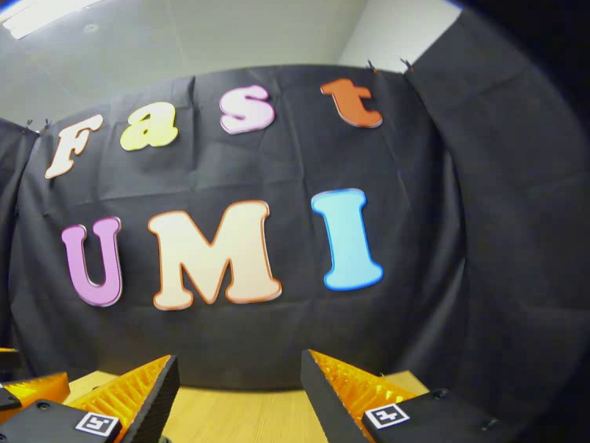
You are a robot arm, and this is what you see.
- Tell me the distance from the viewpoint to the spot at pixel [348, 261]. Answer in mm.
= 721
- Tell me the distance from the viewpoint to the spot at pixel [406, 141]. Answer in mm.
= 831
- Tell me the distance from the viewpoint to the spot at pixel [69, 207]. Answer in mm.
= 665
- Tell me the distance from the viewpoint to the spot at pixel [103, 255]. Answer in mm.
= 626
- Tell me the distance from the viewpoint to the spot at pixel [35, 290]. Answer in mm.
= 556
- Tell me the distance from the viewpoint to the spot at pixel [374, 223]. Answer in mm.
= 752
